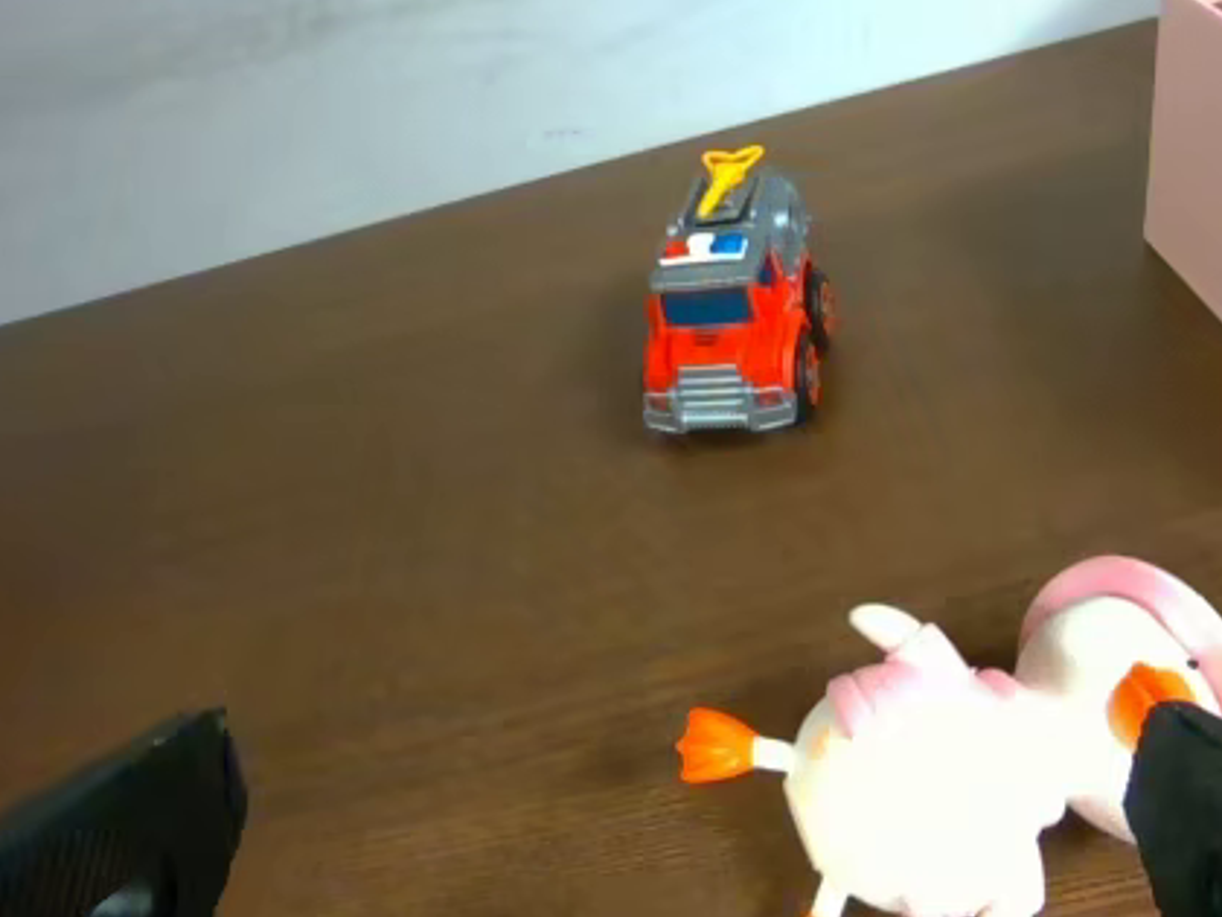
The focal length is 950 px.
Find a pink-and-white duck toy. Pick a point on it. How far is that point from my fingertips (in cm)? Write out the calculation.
Where the fingertips would meet: at (682, 759), depth ≈ 9.5 cm
Pink-and-white duck toy: at (944, 755), depth ≈ 19.2 cm
Forward = object depth − fingertip depth = 19.2 − 9.5 = 9.7 cm
Right of the fingertips ≈ 5.2 cm
Down from the fingertips ≈ 3.4 cm
Total distance = √(forward² + right² + down²) = √(9.7² + 5.2² + 3.4²) = 11.5 cm
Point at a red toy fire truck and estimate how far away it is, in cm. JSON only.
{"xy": [743, 318], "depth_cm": 32.5}
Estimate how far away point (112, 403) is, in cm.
50.4
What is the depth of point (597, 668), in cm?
28.8
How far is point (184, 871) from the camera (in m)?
0.086
